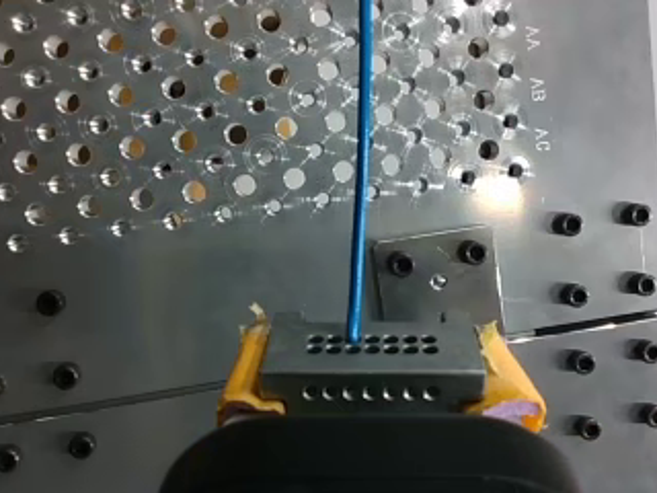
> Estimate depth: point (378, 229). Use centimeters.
25.2 cm.
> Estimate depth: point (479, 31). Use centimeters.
24.5 cm.
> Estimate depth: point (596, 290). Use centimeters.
26.0 cm.
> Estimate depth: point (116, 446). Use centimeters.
25.8 cm.
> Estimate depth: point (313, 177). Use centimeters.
24.9 cm.
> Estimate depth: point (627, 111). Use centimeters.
25.1 cm.
